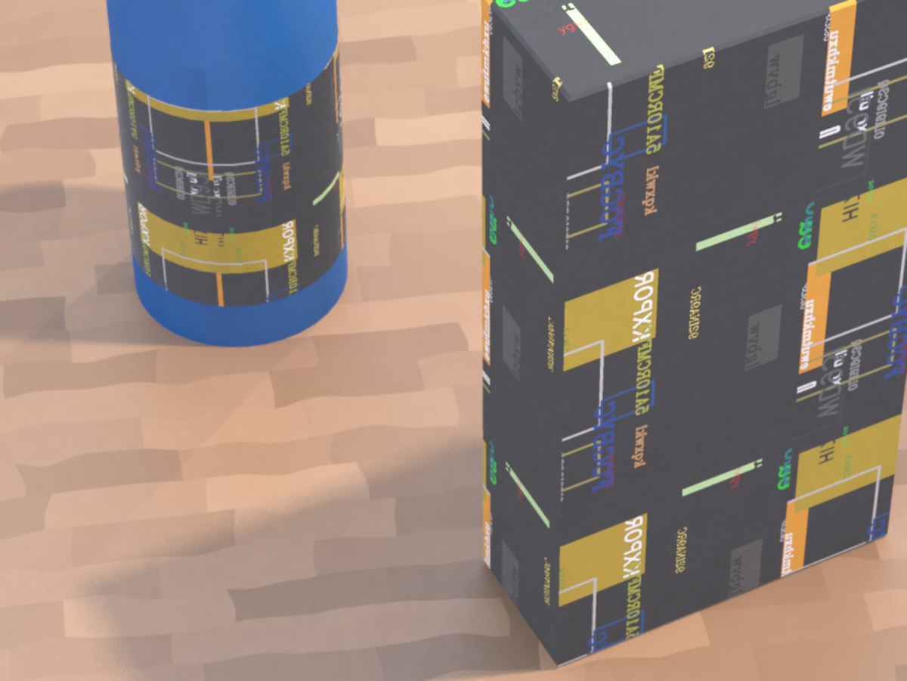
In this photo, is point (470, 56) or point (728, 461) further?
point (470, 56)

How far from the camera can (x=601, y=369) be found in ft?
2.473

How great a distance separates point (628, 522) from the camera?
2.607ft

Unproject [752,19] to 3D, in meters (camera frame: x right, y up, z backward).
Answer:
(0.062, 0.067, -0.711)

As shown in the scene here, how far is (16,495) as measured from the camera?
2.824 ft

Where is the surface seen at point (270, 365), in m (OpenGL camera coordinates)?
(-0.048, -0.007, -0.893)

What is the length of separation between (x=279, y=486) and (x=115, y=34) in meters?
0.120

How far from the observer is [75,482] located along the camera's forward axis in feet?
2.835

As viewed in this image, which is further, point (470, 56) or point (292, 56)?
point (470, 56)

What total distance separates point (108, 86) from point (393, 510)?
18.4 cm

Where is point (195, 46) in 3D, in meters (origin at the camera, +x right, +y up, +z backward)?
(-0.063, 0.071, -0.830)

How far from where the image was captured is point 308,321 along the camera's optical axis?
90.1 centimetres

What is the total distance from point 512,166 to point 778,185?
0.058 meters

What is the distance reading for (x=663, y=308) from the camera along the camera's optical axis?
2.461 feet

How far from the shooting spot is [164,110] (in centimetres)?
84.5

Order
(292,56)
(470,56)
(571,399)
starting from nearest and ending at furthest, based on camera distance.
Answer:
(571,399), (292,56), (470,56)

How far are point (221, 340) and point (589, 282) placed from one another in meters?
0.187

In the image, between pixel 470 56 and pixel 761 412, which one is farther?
pixel 470 56

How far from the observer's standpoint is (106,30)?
0.991m

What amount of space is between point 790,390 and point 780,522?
4.6 cm

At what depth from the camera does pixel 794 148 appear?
28.99 inches

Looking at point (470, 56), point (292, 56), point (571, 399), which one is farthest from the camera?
point (470, 56)

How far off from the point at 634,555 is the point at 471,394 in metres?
0.096
